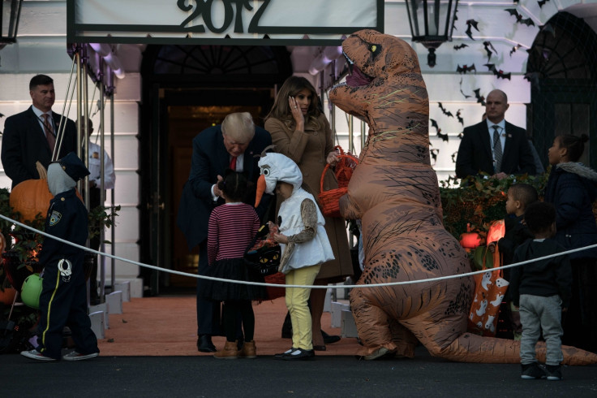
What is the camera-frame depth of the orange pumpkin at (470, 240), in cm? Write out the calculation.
Edges: (459, 240), (481, 240)
Physical size across the view ≈ 15.9 cm
Apparent size = 481 - 459 = 22 px
Focal length ≈ 1560 px
Distance = focal length × physical size / apparent size = 1560 × 15.9 / 22 = 1127.5 cm
